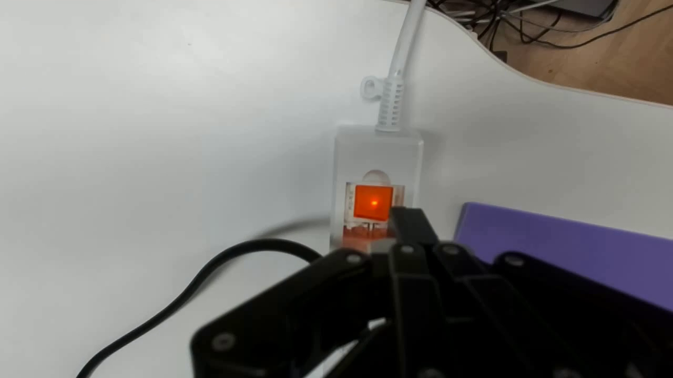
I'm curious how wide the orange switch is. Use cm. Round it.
2 cm

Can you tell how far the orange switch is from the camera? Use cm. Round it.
22 cm

